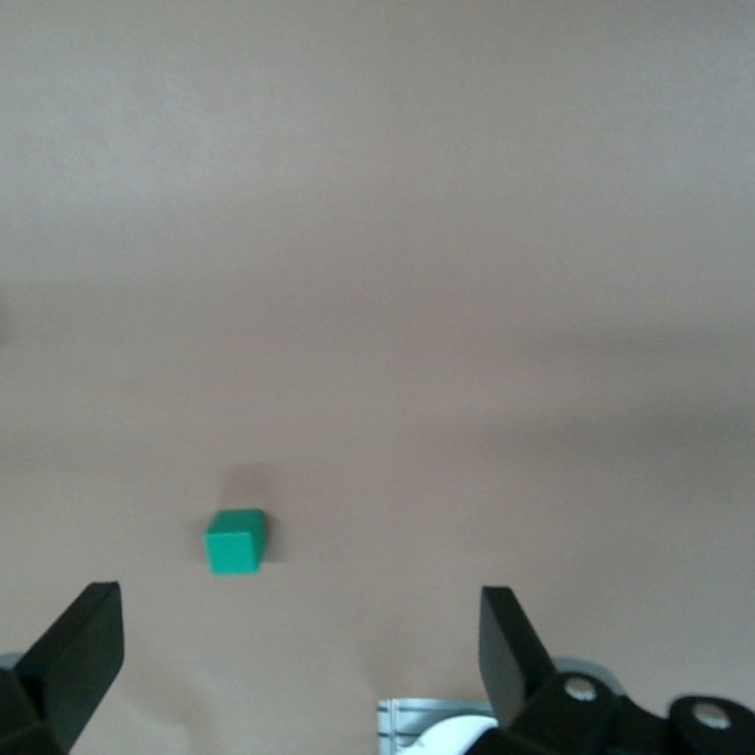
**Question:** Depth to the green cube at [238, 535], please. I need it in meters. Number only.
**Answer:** 0.61

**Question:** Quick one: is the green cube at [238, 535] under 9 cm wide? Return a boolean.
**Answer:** True

